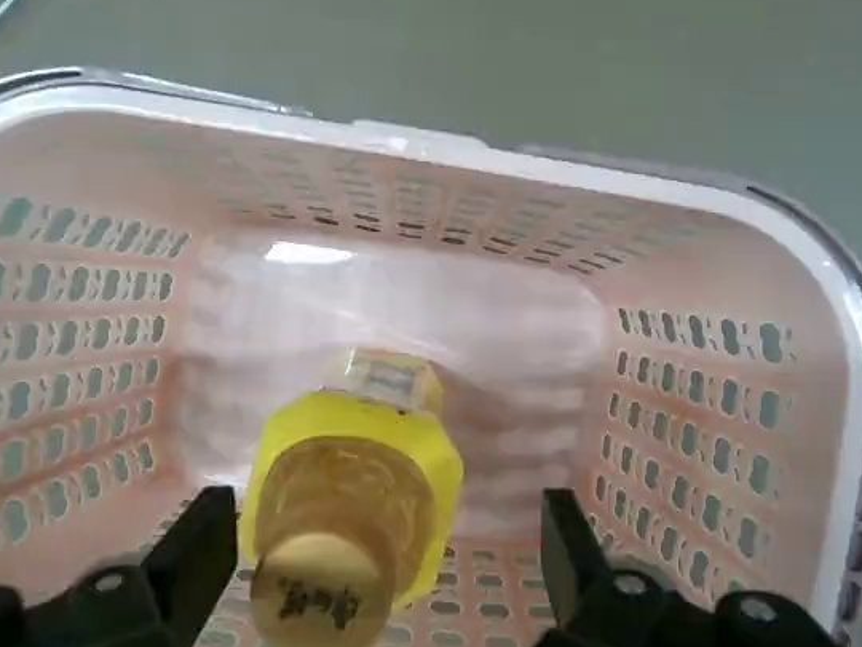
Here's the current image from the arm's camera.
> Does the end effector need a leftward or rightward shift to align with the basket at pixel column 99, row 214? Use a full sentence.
Relative to my fingers, the basket at pixel column 99, row 214 is on my left.
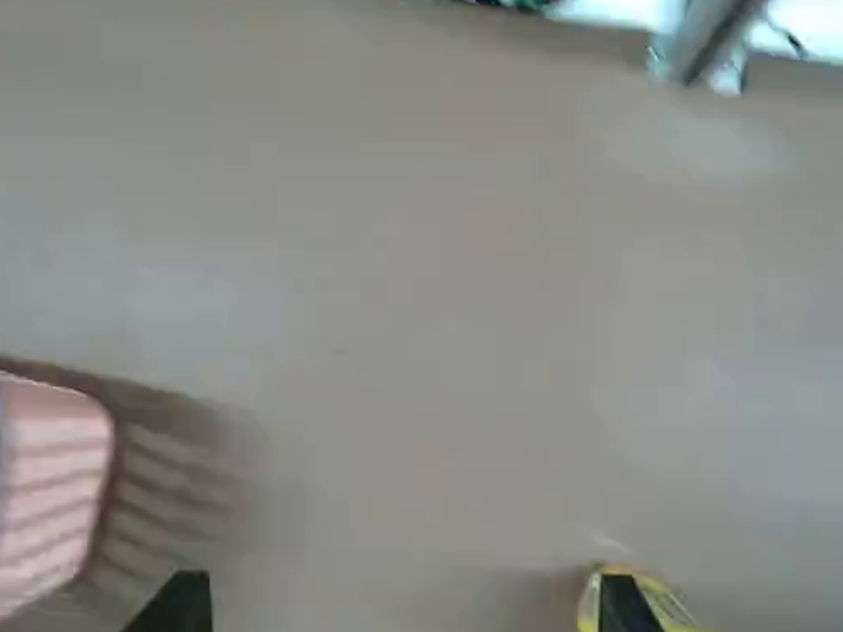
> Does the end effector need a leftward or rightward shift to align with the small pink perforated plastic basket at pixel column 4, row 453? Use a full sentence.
Relative to my fingers, the small pink perforated plastic basket at pixel column 4, row 453 is on my left.
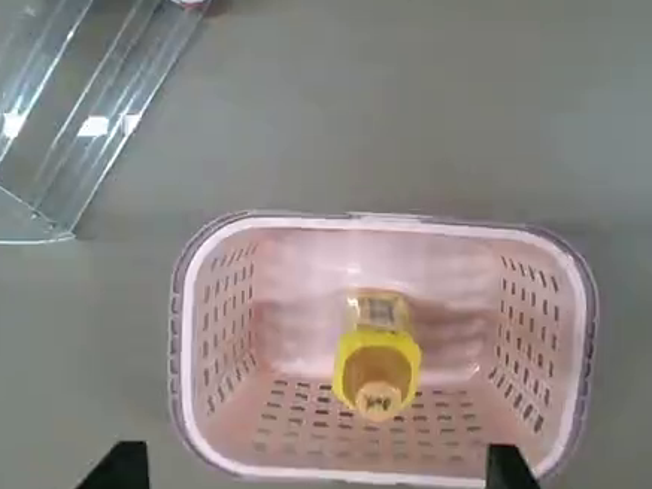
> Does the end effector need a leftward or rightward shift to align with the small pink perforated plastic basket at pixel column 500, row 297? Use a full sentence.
Relative to my fingers, the small pink perforated plastic basket at pixel column 500, row 297 is on my right.
